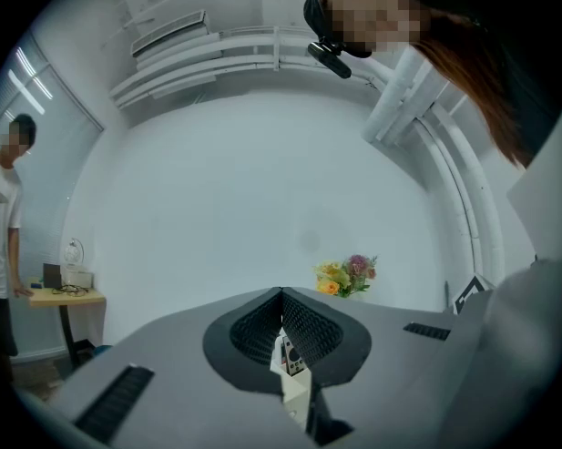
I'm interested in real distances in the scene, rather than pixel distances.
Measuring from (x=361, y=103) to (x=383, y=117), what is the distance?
0.75m

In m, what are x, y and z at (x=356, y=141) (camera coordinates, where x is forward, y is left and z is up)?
(0.907, -0.600, 0.652)

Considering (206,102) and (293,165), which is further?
(206,102)

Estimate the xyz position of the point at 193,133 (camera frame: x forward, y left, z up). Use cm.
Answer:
(89.4, 72.4, 75.4)

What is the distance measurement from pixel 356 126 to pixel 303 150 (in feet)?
2.13

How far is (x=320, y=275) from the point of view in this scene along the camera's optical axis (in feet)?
1.45

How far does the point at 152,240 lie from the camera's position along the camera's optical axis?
0.66m

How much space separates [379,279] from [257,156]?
3.404ft

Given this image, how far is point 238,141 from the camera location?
2.824 feet

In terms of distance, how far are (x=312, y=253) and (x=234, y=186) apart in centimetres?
57.5

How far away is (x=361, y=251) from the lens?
0.68 meters

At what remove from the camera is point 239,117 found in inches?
37.19

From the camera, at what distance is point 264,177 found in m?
0.78

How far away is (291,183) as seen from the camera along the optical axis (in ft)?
2.55

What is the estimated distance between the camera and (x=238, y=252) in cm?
66.4

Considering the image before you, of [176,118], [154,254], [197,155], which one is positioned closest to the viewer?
[154,254]

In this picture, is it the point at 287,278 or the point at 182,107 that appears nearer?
the point at 287,278
